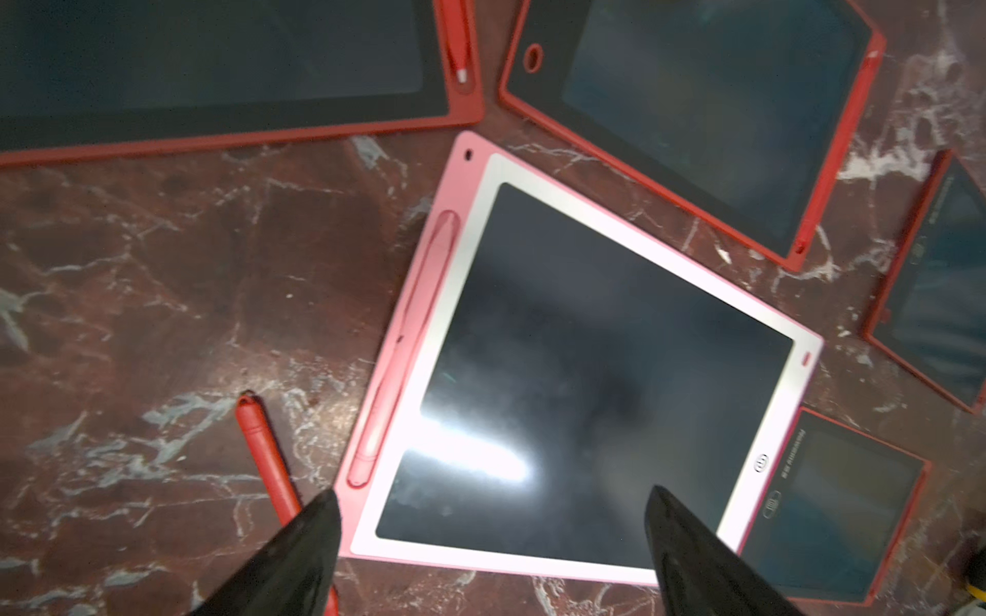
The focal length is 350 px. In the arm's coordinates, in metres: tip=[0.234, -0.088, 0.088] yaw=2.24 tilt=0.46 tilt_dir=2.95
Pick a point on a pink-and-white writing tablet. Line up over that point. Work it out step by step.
Pink-and-white writing tablet: pixel (598, 341)
Where the gripper would land: (437, 394)
Gap right in the image ≈ 0.086 m
Gap up in the image ≈ 0.016 m
Image right, in the arm's axes = (cos(yaw), sin(yaw)) = (cos(2.24), sin(2.24)) = (-0.620, 0.784)
Image up, in the arm's axes = (-sin(yaw), cos(yaw)) = (-0.784, -0.620)
Move = gap right · image right + gap up · image up = 0.086 · (-0.620, 0.784) + 0.016 · (-0.784, -0.620) = (-0.066, 0.058) m
Goal = tip + move = (0.234, -0.088) + (-0.066, 0.058) = (0.168, -0.030) m
Length of the move = √((-0.066)² + 0.058²) = 0.088 m
Lined up already (within 0.02 m)? 0.088 ≥ 0.02, so no
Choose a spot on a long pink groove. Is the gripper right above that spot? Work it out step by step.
Long pink groove: pixel (405, 351)
Where the gripper would land: (437, 394)
Gap right in the image ≈ -0.013 m
Gap up in the image ≈ 0.021 m
Image right, in the arm's axes = (cos(yaw), sin(yaw)) = (cos(2.24), sin(2.24)) = (-0.620, 0.784)
Image up, in the arm's axes = (-sin(yaw), cos(yaw)) = (-0.784, -0.620)
Move = gap right · image right + gap up · image up = -0.013 · (-0.620, 0.784) + 0.021 · (-0.784, -0.620) = (-0.008, -0.023) m
Goal = tip + move = (0.234, -0.088) + (-0.008, -0.023) = (0.226, -0.111) m
Length of the move = √((-0.008)² + (-0.023)²) = 0.024 m
Lined up (within 0.02 m)? 0.024 ≥ 0.02, so no
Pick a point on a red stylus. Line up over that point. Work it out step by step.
Red stylus: pixel (267, 458)
Where the gripper would land: (437, 394)
Gap right in the image ≈ -0.071 m
Gap up in the image ≈ -0.016 m
Image right, in the arm's axes = (cos(yaw), sin(yaw)) = (cos(2.24), sin(2.24)) = (-0.620, 0.784)
Image up, in the arm's axes = (-sin(yaw), cos(yaw)) = (-0.784, -0.620)
Move = gap right · image right + gap up · image up = -0.071 · (-0.620, 0.784) + (-0.016) · (-0.784, -0.620) = (0.057, -0.046) m
Goal = tip + move = (0.234, -0.088) + (0.057, -0.046) = (0.291, -0.134) m
Length of the move = √(0.057² + (-0.046)²) = 0.073 m
Lined up already (within 0.02 m)? 0.073 ≥ 0.02, so no
